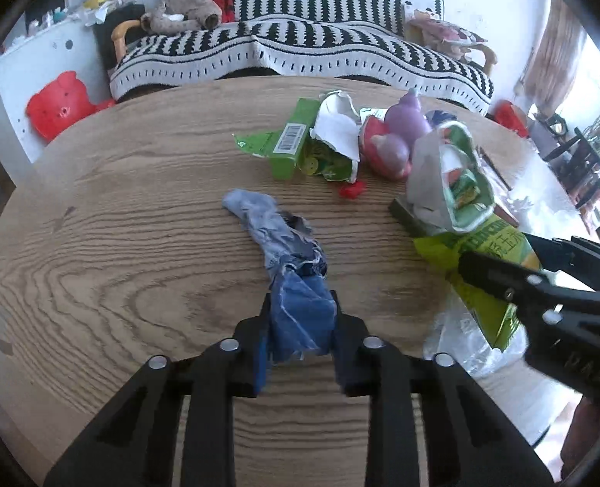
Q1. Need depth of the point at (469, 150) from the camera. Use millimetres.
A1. 121 mm

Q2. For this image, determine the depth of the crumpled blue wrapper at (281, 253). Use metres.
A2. 0.127 m

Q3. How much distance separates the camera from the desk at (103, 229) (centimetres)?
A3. 15.2 cm

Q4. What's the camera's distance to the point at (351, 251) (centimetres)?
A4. 15.5 cm

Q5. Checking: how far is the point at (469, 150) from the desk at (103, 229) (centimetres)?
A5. 28.8 cm

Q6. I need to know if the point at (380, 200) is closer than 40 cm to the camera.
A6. yes

